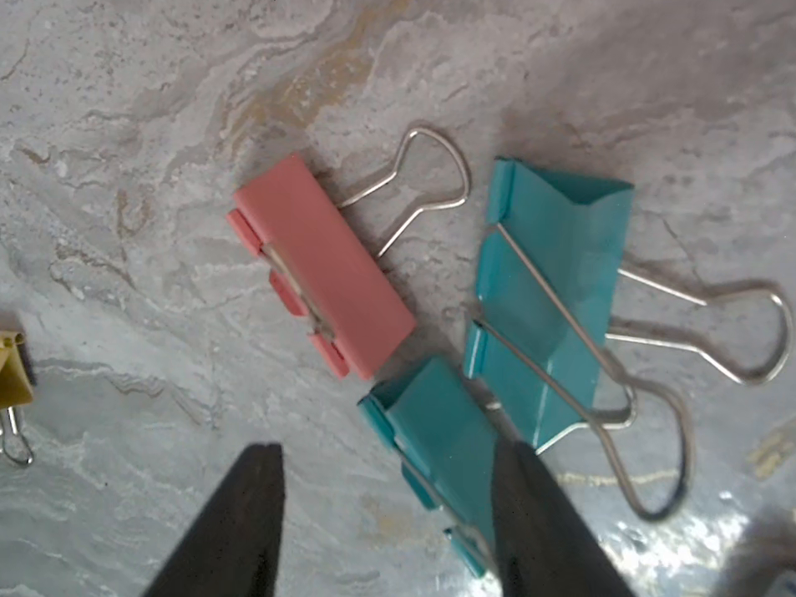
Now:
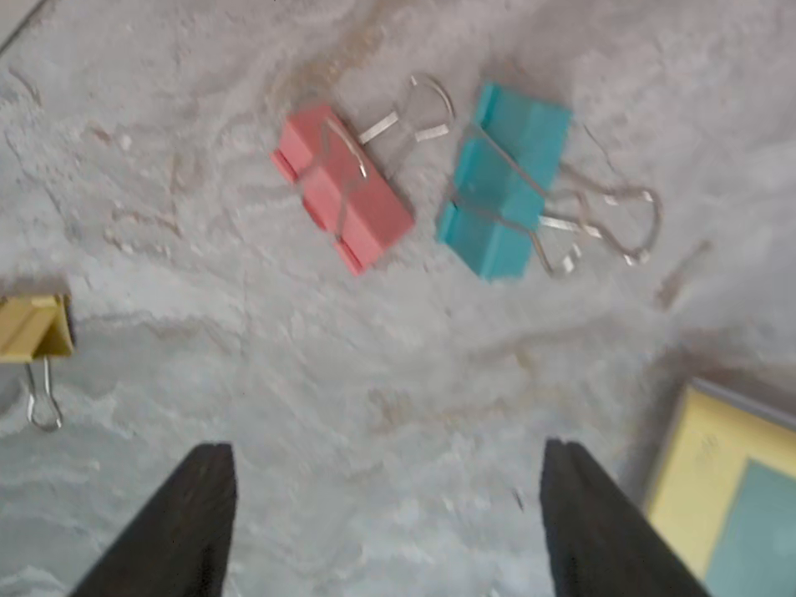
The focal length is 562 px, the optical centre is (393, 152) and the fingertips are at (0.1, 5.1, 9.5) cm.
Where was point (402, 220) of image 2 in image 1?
[400, 322]
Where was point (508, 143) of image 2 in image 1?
[545, 265]
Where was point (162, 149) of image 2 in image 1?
[103, 181]
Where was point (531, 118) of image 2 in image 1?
[577, 231]
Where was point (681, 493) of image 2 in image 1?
out of view
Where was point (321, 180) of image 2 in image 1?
[288, 265]
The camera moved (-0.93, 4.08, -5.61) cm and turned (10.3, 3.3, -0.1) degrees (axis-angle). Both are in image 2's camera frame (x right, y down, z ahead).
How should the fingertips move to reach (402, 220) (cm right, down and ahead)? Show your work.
Match in image 1: (400, 322)
Lens distortion: small
Without the rotation = (400, 322) rotated by (-10.3, -3.3, 0.1) degrees = (366, 440)
Disparity in y = 440 − 220 = 220 px
Pixels from centre = 440 − 152 = 288 px
Depth = (focal length × move down − pixels from centre × move ahead) / disparity = (562 × 4.08 − 288 × (-5.61)) / 220 = (2292.96 − (-1615.68)) / 220 = 3908.64 / 220 = 17.8 cm
Right of the camera ≈ 0.3 cm
Down from the camera ≈ 2.0 cm
Offset = (right, down, depth) − fingertips = (0.3, 2.0, 17.8) − (0.1, 5.1, 9.5) = (0.2, -3.1, 8.3) cm
Would the fingertips close on that exact spot? no
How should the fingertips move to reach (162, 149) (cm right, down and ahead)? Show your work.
Match in image 1: (103, 181)
Lens distortion: small
Without the rotation = (103, 181) rotated by (-10.3, -3.3, 0.1) degrees = (52, 287)
Disparity in y = 287 − 149 = 138 px
Pixels from centre = 287 − 152 = 135 px
Depth = (focal length × move down − pixels from centre × move ahead) / disparity = (562 × 4.08 − 135 × (-5.61)) / 138 = (2292.96 − (-757.35)) / 138 = 3050.31 / 138 = 22.1 cm
Right of the camera = (x − centre x) × depth / focal length = (162 − 393) × 22.1 / 562 = -9.1 cm
Down from the camera = (y − centre y) × depth / focal length = (149 − 152) × 22.1 / 562 = -0.1 cm
Offset = (right, down, depth) − fingertips = (-9.1, -0.1, 22.1) − (0.1, 5.1, 9.5) = (-9.2, -5.2, 12.6) cm
Would the fingertips close on that exact spot? no
